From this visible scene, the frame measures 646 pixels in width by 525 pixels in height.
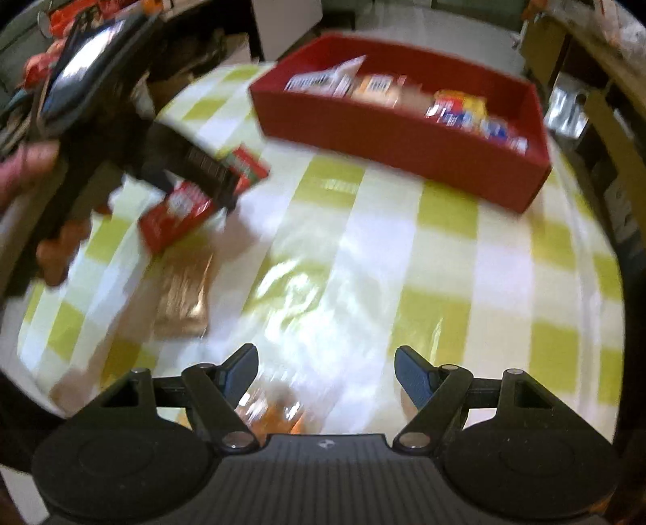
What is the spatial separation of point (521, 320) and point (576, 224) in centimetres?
17.0

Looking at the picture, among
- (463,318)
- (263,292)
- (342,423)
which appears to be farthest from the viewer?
(263,292)

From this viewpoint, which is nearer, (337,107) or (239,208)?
(337,107)

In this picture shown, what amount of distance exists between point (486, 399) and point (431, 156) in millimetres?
212

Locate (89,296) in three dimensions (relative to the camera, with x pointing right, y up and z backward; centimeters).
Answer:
(-23.6, -1.5, -23.4)

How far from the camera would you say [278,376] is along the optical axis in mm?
196

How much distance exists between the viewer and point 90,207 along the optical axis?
0.145m

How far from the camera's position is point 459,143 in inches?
8.03

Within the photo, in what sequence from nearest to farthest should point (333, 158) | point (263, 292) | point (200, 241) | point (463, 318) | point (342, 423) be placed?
point (342, 423) → point (463, 318) → point (263, 292) → point (200, 241) → point (333, 158)

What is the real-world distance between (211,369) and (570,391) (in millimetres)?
247

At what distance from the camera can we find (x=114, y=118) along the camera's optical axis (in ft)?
0.397

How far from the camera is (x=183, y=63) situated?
0.535 m

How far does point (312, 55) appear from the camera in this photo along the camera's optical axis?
300mm

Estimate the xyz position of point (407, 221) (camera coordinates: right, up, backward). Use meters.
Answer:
(0.068, 0.049, -0.240)

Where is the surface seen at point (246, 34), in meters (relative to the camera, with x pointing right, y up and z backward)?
(-0.205, 0.639, -0.566)

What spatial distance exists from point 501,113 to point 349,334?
343 mm

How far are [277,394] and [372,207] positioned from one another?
0.544 ft

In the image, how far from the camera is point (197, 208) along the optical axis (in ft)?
0.810

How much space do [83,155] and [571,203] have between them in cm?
42.6

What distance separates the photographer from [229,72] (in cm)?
40.1

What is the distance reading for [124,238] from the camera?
259 mm

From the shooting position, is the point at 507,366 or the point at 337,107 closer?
the point at 507,366

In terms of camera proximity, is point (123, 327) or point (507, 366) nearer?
point (507, 366)
